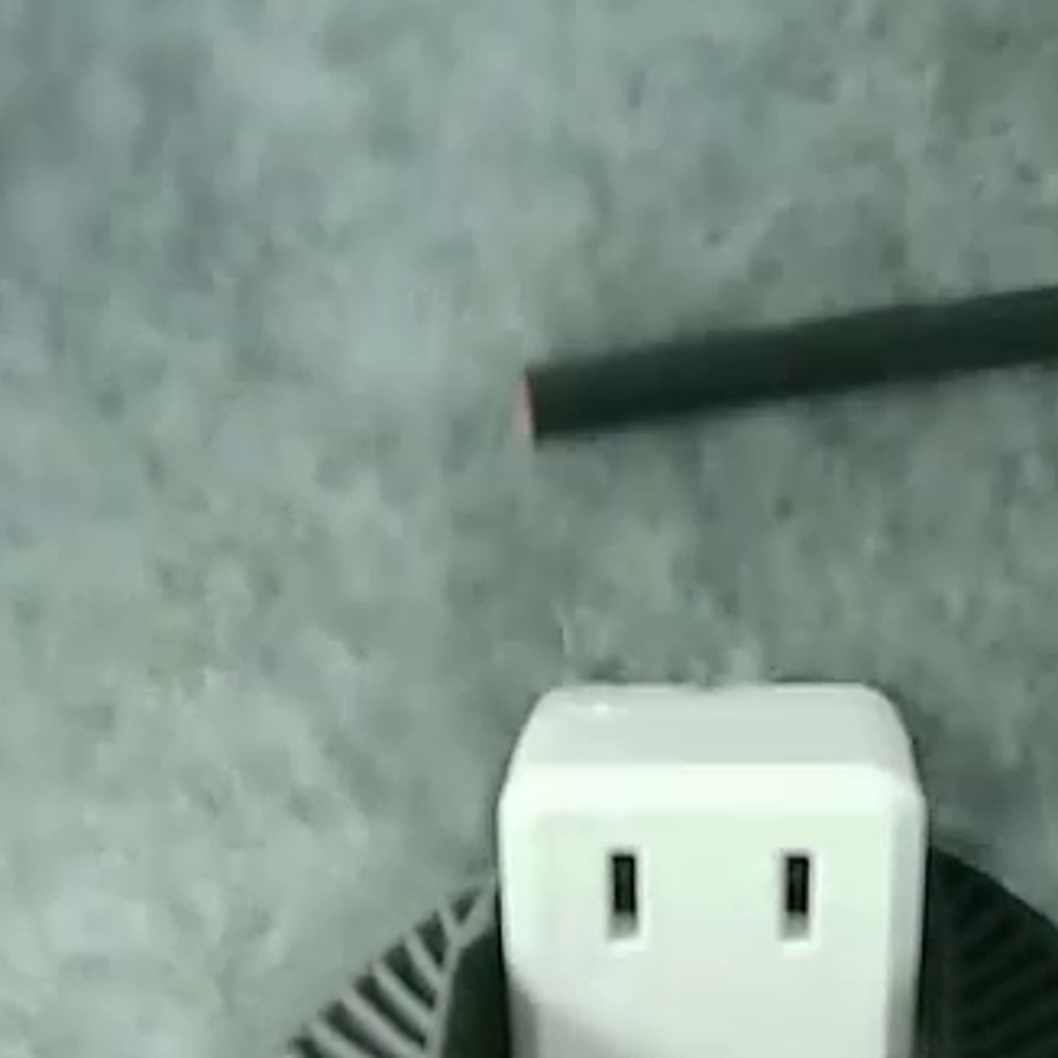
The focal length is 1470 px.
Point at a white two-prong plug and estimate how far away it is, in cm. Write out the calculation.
Location: (713, 849)
Edges: (512, 1024), (910, 1024)
Apparent size = 910 − 512 = 398 px
True size ≈ 2.6 cm
Distance from the camera = focal length × true size ÷ apparent size = 1470 × 2.6 ÷ 398 = 9.6 cm
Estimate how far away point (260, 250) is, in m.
0.09
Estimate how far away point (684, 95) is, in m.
0.09
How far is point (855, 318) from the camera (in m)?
0.10
